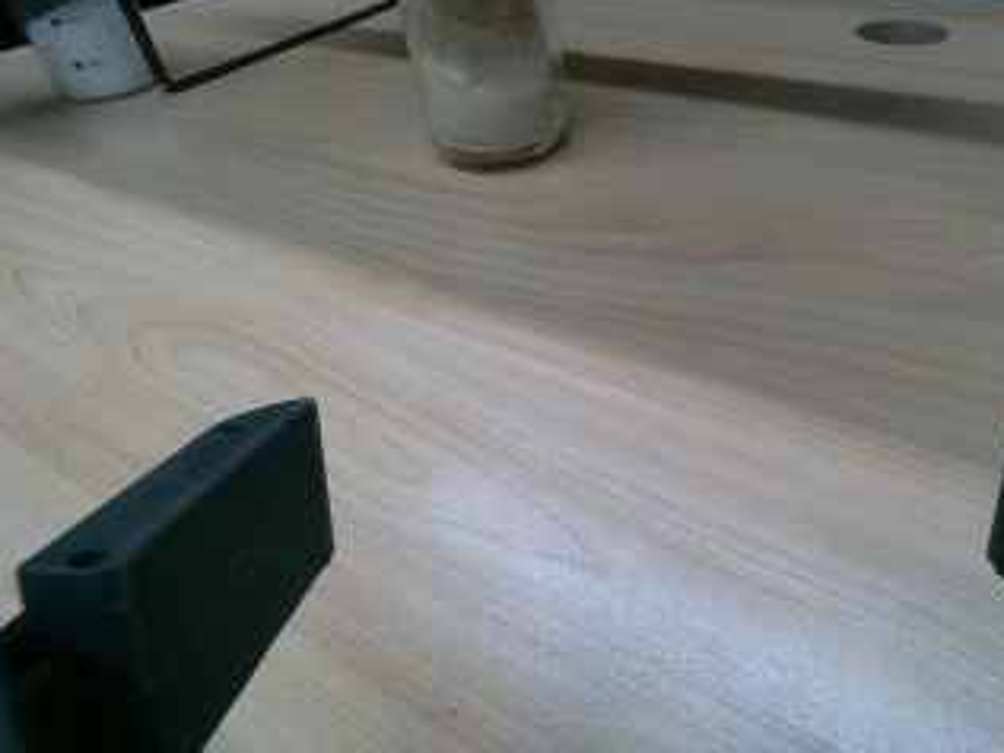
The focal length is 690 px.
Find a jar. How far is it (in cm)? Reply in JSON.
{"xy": [481, 33], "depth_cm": 30.9}
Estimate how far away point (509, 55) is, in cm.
31.9
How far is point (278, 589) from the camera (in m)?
0.08
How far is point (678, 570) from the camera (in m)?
0.18
